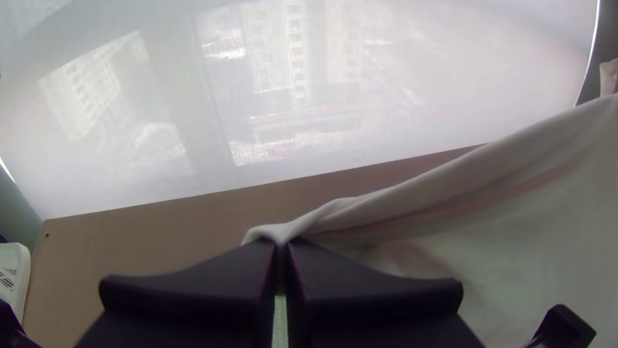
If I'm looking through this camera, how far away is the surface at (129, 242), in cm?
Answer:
18.8 cm
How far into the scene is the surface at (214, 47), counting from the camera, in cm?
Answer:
32.7 cm
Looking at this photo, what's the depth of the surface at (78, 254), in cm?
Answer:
17.3 cm
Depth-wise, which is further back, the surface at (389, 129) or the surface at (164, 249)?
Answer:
the surface at (389, 129)
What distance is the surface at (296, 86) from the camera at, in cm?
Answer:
40.3 cm
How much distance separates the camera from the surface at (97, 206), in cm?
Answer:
46.1 cm
